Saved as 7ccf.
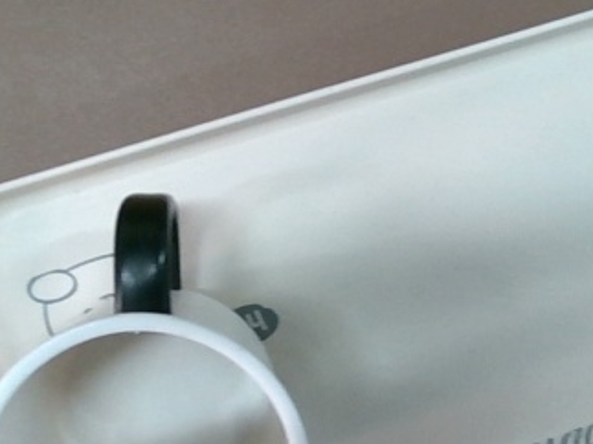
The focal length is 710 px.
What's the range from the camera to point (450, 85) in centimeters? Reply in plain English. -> I'd estimate 28.6 cm.
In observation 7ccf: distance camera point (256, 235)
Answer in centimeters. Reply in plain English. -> It's 27.9 cm away.
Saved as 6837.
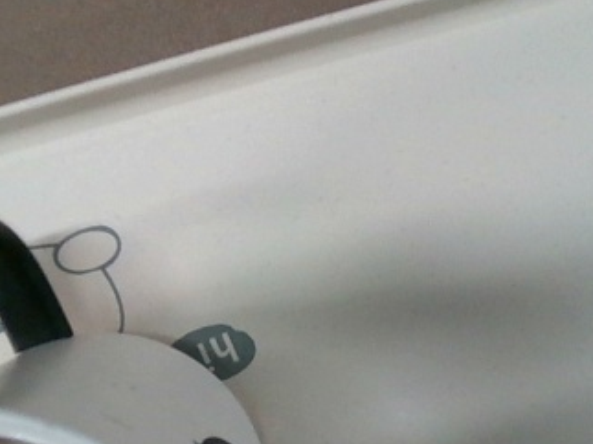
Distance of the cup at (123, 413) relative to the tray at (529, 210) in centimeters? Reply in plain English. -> Looks like 12.8 cm.
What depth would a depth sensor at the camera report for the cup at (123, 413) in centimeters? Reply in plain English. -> About 12.8 cm from the camera.
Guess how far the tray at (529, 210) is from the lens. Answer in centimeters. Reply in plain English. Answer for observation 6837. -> Around 20.2 cm.
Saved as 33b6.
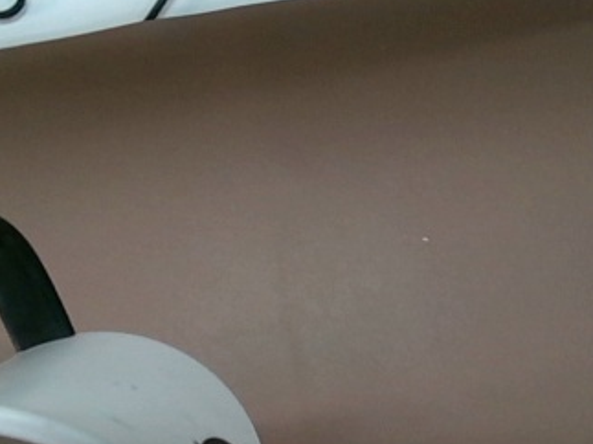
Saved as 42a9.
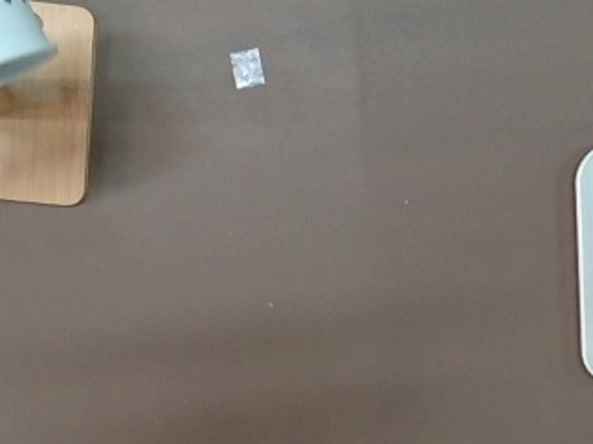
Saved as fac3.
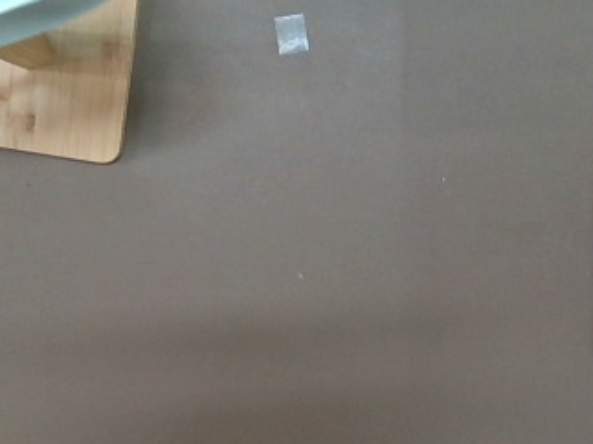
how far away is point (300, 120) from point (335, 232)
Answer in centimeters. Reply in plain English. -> Close to 9.8 cm.
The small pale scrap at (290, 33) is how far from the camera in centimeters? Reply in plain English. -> The depth is 59.7 cm.
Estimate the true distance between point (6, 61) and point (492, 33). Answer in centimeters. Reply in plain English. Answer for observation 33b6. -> 35.7 cm or so.
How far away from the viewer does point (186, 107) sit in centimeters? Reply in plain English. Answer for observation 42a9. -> 60.2 cm, roughly.
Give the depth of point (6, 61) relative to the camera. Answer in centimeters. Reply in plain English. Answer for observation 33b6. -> It's 53.3 cm away.
